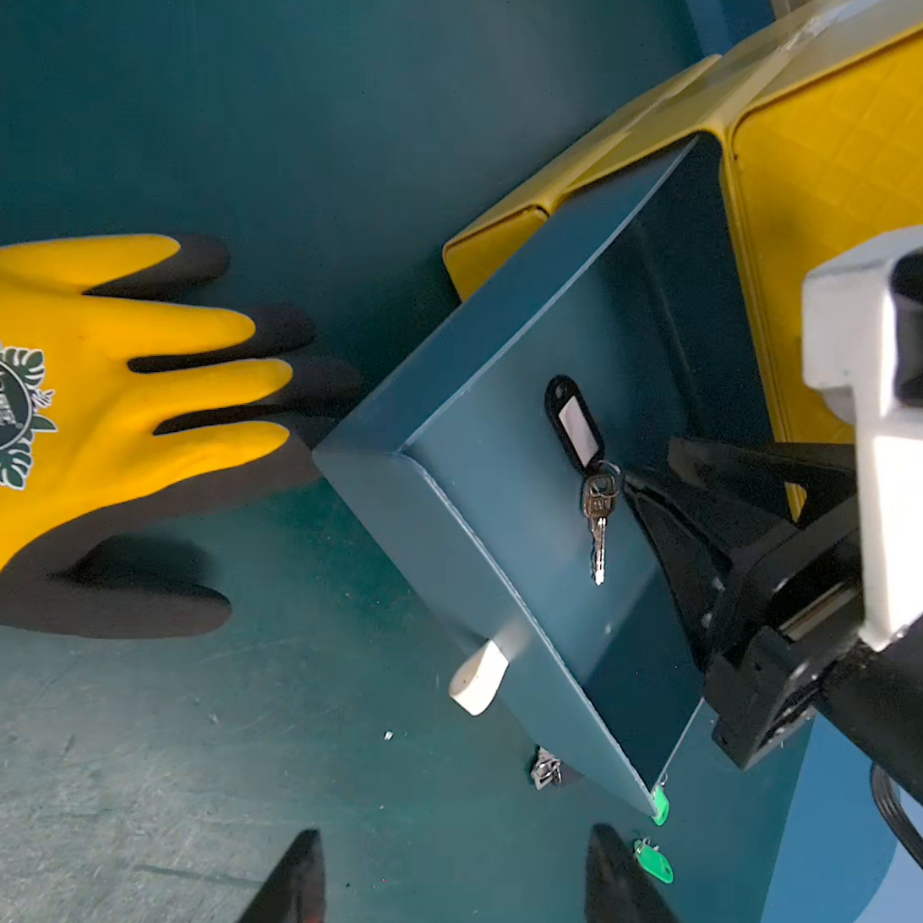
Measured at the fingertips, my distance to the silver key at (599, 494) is 18 centimeters.
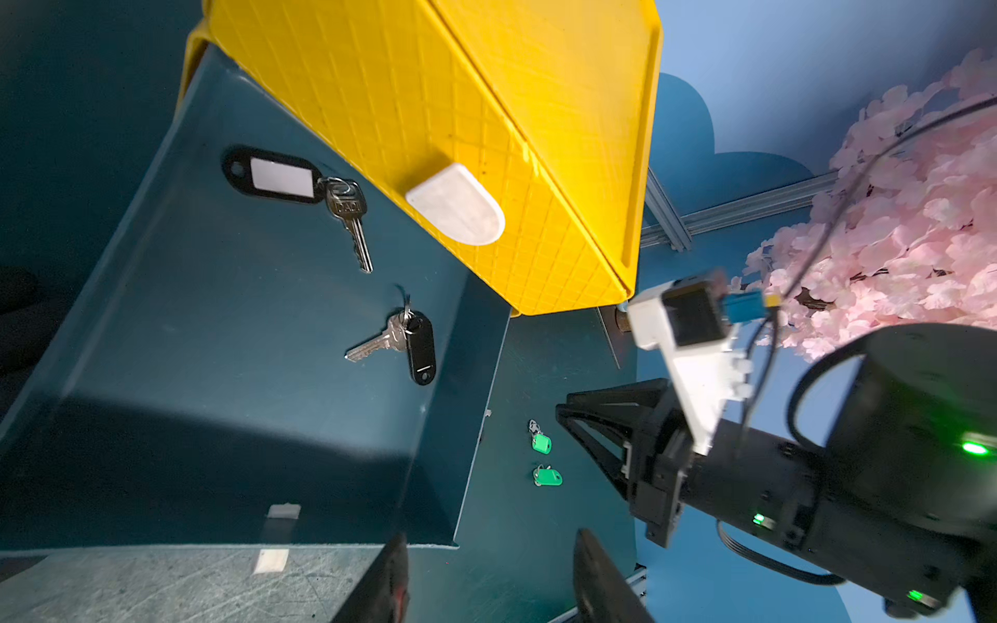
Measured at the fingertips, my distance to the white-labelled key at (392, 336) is 18 centimeters.
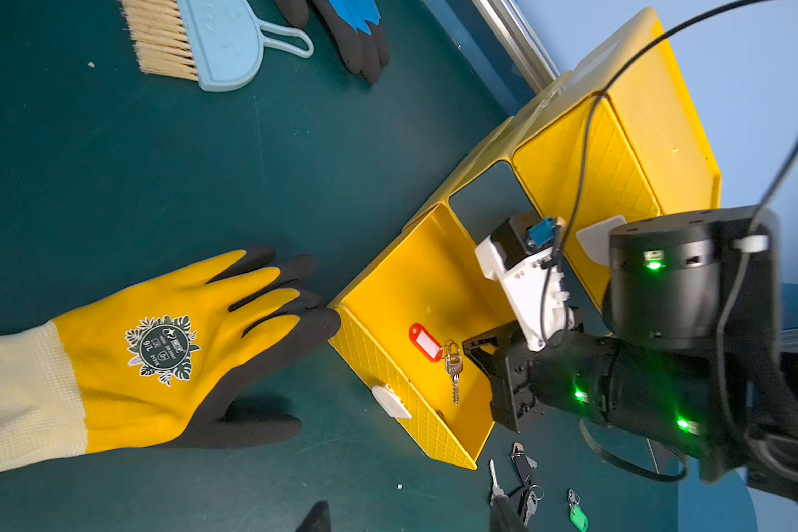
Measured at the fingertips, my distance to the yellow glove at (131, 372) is 20 centimeters.
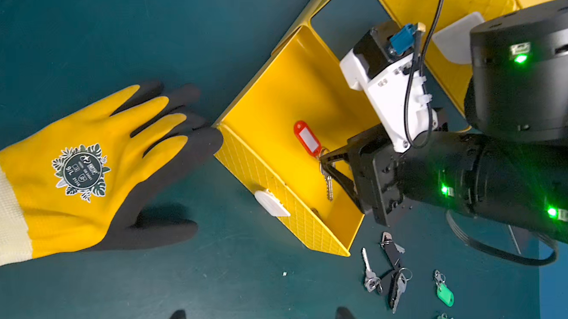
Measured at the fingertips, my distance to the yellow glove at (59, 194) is 19 centimeters.
